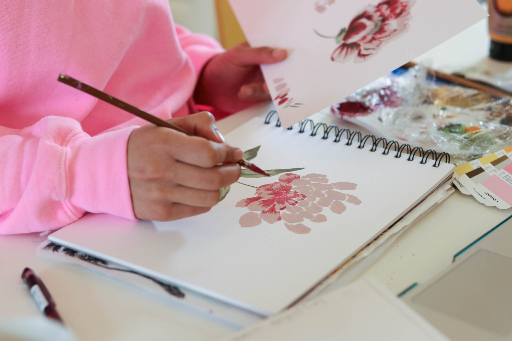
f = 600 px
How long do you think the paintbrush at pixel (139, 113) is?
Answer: About 19.3 cm.
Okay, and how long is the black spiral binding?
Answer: Roughly 20.2 cm.
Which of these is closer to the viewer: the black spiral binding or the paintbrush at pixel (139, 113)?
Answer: Going with the paintbrush.
